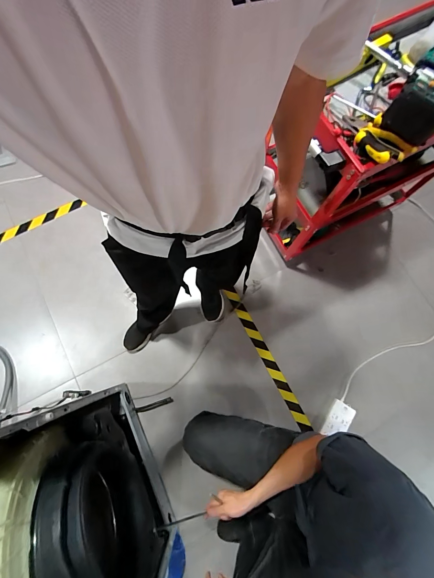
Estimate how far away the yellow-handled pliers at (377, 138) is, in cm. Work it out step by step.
Edges: (342, 118), (422, 154)
Actual size parallel to the image plane: about 21.1 cm
Apparent size = sqrt((422 - 342)^2 + (154 - 118)^2) = 88 px
Focal length: about 280 px
Distance from the camera = focal length * actual size / apparent size = 280 * 21.1 / 88 = 67.1 cm
